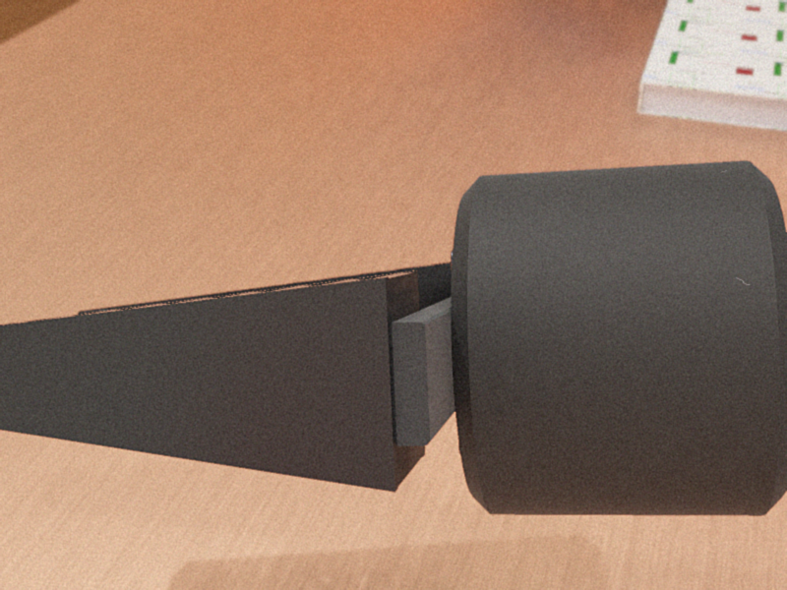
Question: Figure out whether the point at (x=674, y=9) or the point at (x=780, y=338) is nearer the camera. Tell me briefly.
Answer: Looks like the point at (x=780, y=338).

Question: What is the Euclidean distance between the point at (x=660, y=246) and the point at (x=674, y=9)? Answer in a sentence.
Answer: They're about 54.5 cm apart.

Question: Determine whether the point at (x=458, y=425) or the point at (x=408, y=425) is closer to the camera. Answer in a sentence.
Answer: The point at (x=408, y=425) sits closer.

